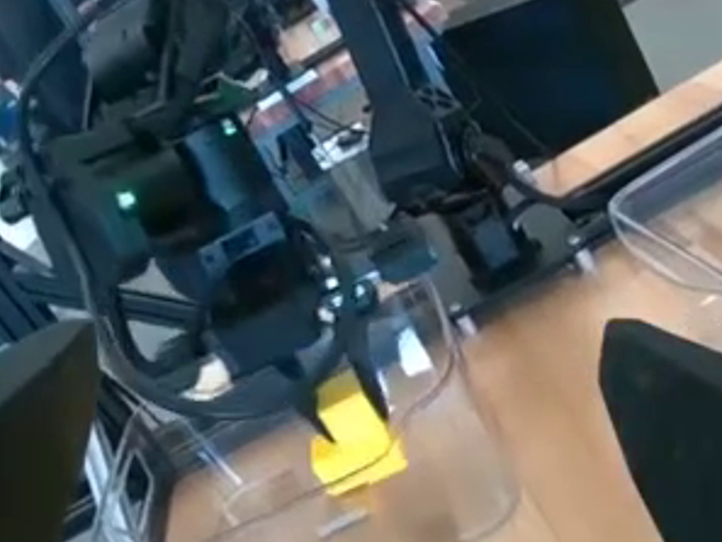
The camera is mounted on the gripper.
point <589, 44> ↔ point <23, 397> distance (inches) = 98.3
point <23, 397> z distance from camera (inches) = 2.9
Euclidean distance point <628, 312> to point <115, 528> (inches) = 15.3
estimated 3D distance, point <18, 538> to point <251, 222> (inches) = 12.7
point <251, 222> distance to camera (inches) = 15.4
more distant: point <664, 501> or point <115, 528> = point <115, 528>
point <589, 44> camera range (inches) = 93.1
